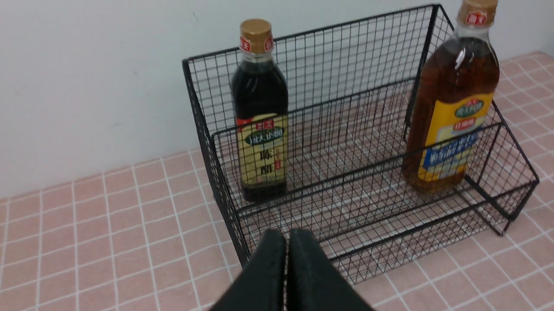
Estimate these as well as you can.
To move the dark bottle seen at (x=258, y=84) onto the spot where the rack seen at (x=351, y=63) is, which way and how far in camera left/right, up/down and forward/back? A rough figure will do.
152 millimetres to the right / 90 millimetres up / 267 millimetres forward

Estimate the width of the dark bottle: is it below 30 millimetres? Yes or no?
No

